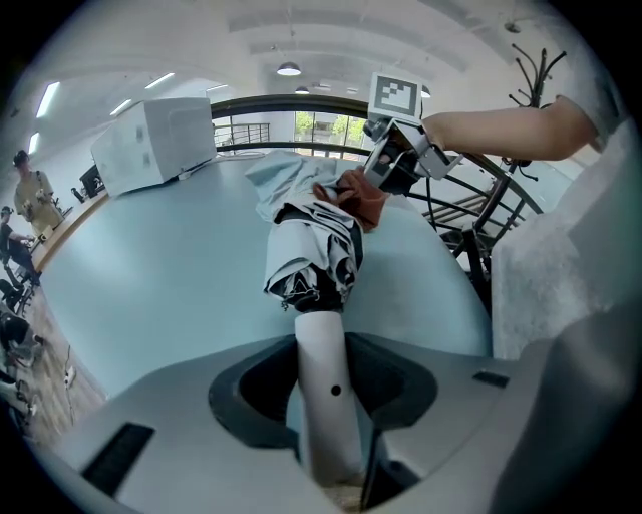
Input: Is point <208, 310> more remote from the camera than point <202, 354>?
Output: yes
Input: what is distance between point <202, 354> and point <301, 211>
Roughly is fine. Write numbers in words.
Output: fourteen centimetres
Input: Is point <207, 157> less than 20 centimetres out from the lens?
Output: no
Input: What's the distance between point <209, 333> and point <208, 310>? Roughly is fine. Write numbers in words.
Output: two centimetres
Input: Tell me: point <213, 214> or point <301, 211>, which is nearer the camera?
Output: point <301, 211>
